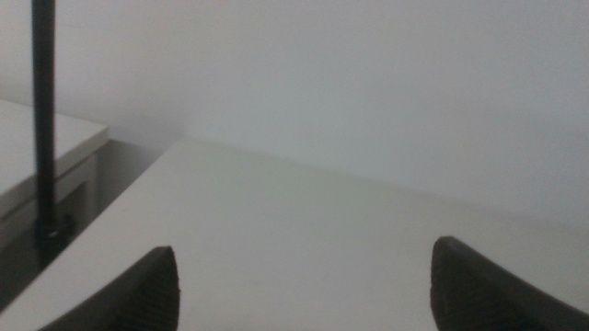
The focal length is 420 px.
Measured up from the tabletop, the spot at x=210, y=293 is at 0 millimeters.
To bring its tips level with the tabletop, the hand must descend 195 millimeters.
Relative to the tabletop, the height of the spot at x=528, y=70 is 218 millimeters.
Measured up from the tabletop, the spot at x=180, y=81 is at 88 millimeters.
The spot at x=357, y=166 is 21 millimeters above the tabletop.
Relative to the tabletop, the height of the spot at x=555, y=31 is 274 millimeters.
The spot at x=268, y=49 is 165 millimeters above the tabletop.
